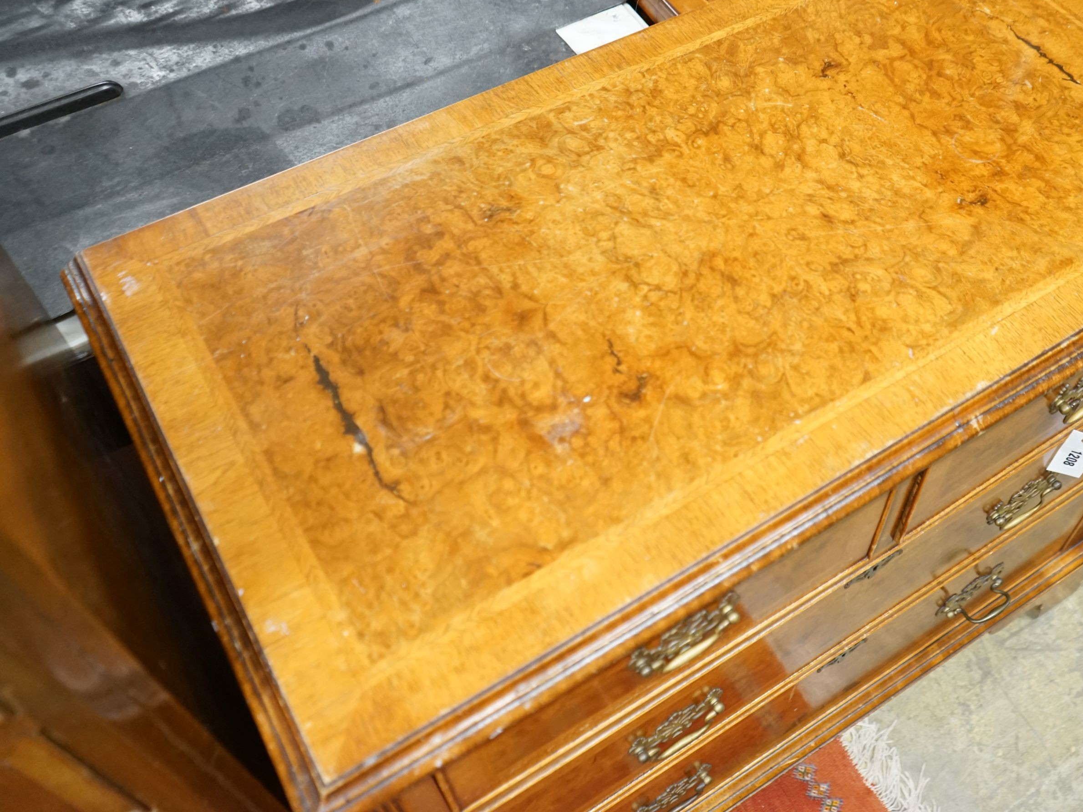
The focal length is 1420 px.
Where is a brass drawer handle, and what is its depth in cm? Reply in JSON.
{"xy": [687, 637], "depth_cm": 106.9}
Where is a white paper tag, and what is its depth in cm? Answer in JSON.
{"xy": [601, 27], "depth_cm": 153.8}
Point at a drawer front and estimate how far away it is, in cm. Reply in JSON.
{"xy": [1050, 420], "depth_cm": 120.5}
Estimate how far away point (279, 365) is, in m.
1.05
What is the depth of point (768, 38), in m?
1.25
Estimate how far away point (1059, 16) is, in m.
1.26
